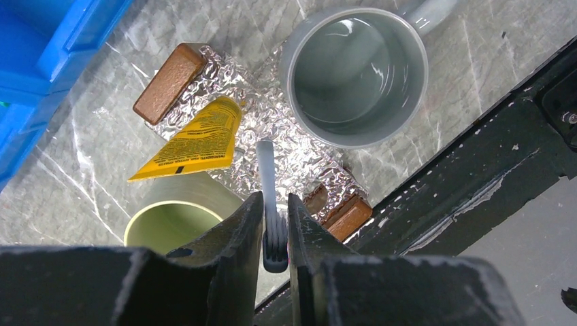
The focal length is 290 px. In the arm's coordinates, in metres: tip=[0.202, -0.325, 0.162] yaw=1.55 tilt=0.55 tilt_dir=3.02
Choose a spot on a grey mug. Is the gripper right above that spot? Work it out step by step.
Grey mug: at (353, 66)
Going straight down, the gripper lands at: (275, 199)
Error right in the picture ≈ 0.070 m
Error up in the picture ≈ 0.063 m
Picture right, in the arm's axes = (cos(yaw), sin(yaw)) = (cos(1.55), sin(1.55)) = (0.021, 1.000)
Picture up, in the arm's axes = (-sin(yaw), cos(yaw)) = (-1.000, 0.021)
Move = error right × picture right + error up × picture up = 0.070 × (0.021, 1.000) + 0.063 × (-1.000, 0.021) = (-0.062, 0.071) m
Goal = tip + move = (0.202, -0.325) + (-0.062, 0.071) = (0.140, -0.254) m
Distance to move = √((-0.062)² + 0.071²) = 0.094 m
Lined up (within 0.02 m)? 0.094 ≥ 0.02, so no
